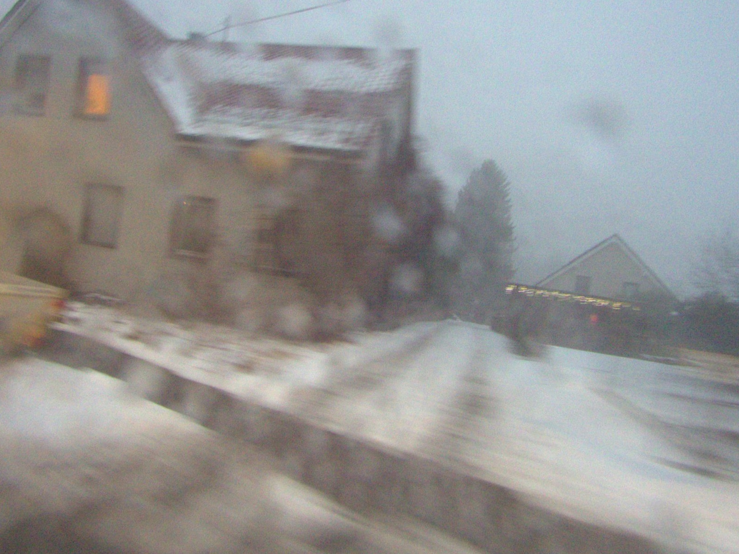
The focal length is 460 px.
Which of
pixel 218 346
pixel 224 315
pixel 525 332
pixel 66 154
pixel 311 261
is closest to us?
pixel 218 346

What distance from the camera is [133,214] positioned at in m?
10.9

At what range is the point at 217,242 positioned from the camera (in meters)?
10.3

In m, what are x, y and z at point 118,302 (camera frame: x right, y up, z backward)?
(-5.67, -0.55, -10.03)

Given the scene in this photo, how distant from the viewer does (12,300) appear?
17.2 feet

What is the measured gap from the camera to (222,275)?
34.2ft

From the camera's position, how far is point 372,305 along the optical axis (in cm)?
1342

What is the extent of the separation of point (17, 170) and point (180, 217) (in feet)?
15.8

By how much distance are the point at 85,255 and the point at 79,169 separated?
82.0 inches

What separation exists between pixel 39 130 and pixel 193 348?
29.4 feet

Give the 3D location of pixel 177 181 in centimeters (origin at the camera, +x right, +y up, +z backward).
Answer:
(-457, 218, -1070)

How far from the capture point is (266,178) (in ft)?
18.2

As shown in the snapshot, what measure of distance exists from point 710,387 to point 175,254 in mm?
10340

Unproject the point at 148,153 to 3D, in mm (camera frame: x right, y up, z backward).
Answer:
(-5348, 2869, -10825)

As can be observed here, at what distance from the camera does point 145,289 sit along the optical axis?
35.4 feet

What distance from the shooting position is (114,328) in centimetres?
783

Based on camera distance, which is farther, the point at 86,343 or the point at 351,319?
the point at 351,319

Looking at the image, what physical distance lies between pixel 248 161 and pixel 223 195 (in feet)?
17.6

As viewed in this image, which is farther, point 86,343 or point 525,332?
point 525,332

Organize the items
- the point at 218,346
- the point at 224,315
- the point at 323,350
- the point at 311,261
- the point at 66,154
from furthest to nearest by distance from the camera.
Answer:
1. the point at 66,154
2. the point at 224,315
3. the point at 311,261
4. the point at 323,350
5. the point at 218,346

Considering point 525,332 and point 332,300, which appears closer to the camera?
point 332,300

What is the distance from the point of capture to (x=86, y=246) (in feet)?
36.6

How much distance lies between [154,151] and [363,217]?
5.46 meters
